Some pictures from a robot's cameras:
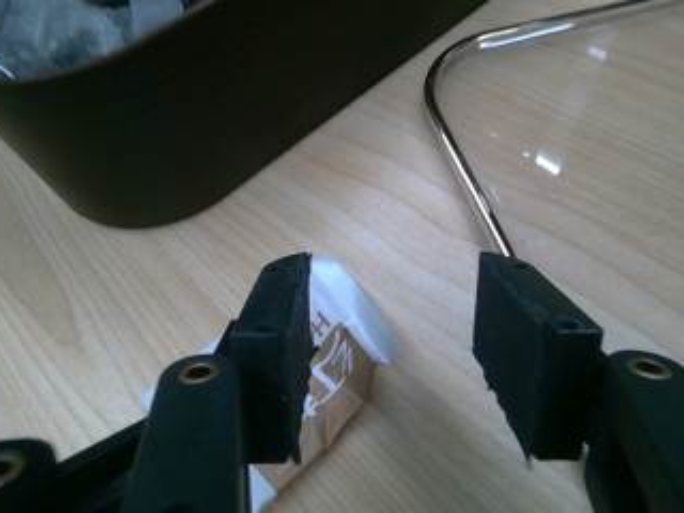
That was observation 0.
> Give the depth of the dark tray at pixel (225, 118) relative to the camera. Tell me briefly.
148 mm, roughly.
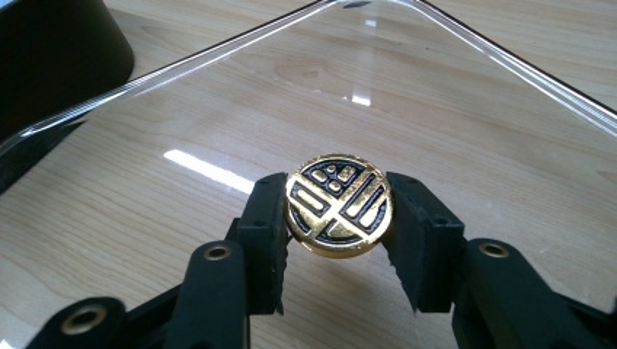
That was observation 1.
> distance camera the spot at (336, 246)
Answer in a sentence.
I'd say 85 mm.
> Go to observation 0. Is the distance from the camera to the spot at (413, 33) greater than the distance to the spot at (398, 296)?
yes
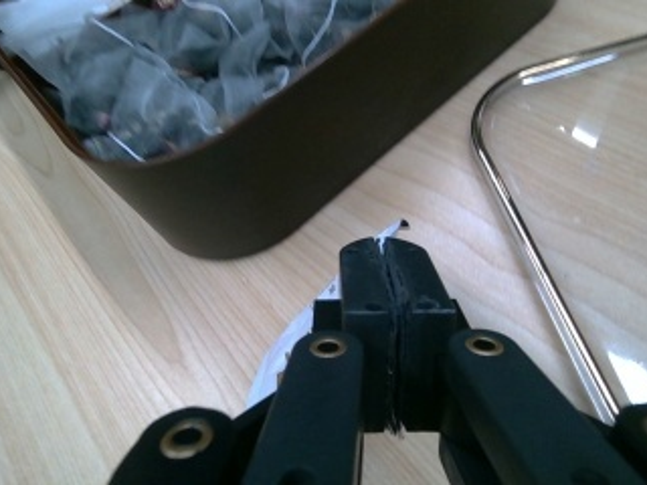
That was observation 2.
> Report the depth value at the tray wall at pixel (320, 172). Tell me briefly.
Maybe 171 mm.
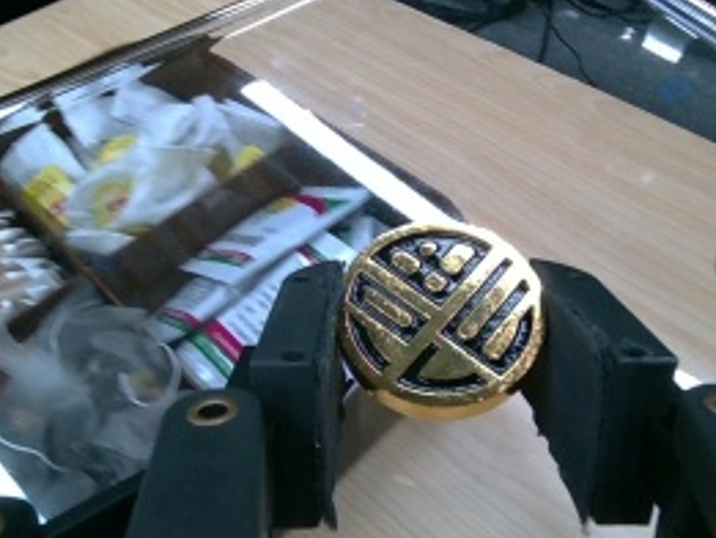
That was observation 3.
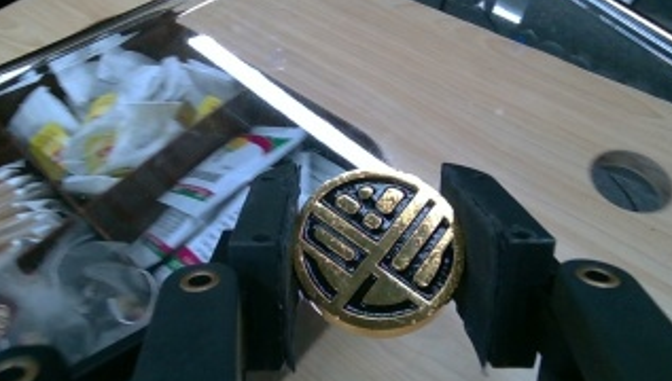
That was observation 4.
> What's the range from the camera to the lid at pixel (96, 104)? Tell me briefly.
Approximately 294 mm.
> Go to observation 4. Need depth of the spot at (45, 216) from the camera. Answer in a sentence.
It's 238 mm away.
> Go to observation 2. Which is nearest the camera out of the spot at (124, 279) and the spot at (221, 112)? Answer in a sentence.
That's the spot at (221, 112).
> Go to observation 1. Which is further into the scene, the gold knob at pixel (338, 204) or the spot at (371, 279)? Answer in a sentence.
The spot at (371, 279) is deeper.
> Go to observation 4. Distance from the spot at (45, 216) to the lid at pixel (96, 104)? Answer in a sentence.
I get 89 mm.
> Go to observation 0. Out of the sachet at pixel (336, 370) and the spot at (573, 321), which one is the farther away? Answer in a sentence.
The sachet at pixel (336, 370) sits farther back.
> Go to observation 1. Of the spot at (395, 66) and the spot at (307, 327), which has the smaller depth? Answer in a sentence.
The spot at (307, 327) is in front.
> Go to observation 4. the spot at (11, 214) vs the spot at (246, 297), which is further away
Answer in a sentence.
The spot at (11, 214) lies farther out.
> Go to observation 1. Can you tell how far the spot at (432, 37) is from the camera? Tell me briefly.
Maybe 209 mm.
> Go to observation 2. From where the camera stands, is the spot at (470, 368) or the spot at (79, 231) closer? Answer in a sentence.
The spot at (470, 368) is nearer.
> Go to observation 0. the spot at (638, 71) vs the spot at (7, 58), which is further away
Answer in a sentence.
The spot at (638, 71) is further.
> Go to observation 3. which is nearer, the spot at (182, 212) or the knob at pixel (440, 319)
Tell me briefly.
Closer: the knob at pixel (440, 319)
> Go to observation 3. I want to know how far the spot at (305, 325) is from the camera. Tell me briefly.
Roughly 81 mm.
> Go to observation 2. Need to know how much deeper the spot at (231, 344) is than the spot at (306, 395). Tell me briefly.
107 mm farther.
